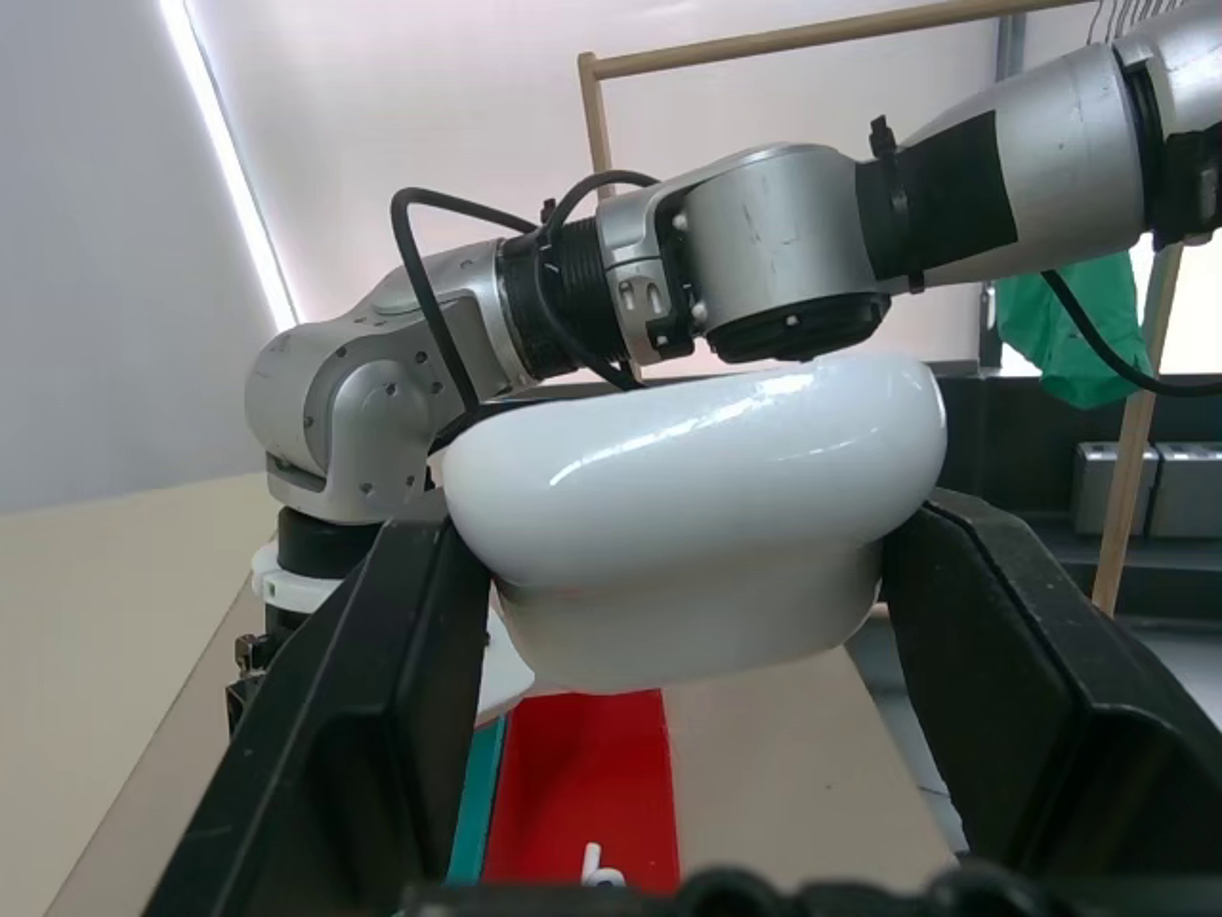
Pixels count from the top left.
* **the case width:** 4.7cm.
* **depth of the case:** 7.7cm.
